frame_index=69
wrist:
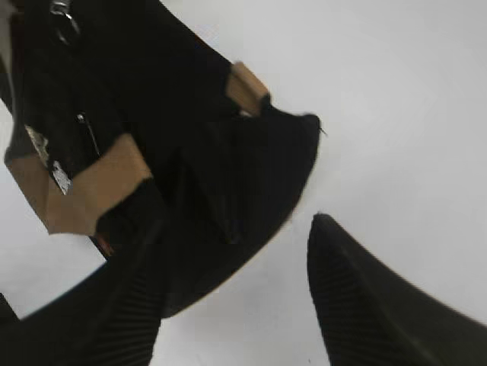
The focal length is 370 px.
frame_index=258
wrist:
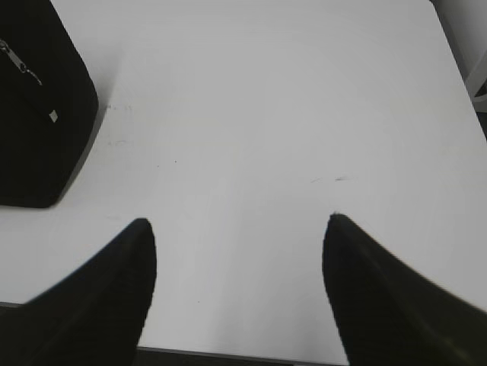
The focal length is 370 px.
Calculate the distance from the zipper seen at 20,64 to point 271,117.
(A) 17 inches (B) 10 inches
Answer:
(B) 10 inches
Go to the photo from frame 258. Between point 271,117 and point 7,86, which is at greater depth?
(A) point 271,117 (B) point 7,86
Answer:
(A) point 271,117
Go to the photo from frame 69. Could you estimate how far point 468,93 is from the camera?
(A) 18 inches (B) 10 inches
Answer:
(A) 18 inches
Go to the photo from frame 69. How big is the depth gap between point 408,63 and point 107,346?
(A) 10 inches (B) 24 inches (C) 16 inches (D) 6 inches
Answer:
(C) 16 inches
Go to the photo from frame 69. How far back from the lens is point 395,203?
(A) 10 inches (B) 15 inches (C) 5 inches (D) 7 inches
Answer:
(B) 15 inches
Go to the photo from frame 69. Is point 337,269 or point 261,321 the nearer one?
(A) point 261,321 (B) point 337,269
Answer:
(B) point 337,269
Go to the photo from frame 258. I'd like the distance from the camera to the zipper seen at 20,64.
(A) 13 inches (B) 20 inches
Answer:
(A) 13 inches
